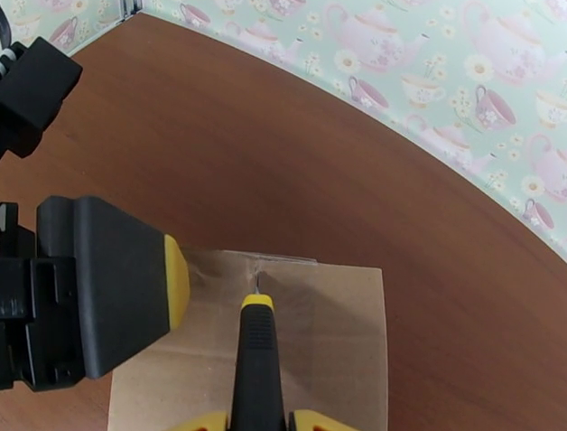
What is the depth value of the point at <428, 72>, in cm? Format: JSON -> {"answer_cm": 44.7}
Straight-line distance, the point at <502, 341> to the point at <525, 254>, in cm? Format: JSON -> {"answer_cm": 14.0}
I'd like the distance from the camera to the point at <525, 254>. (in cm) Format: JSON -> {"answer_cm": 43.8}
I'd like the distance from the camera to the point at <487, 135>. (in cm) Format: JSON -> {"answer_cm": 45.6}
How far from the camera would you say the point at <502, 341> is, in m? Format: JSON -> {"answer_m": 0.368}
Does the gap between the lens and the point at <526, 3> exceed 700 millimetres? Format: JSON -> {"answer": false}
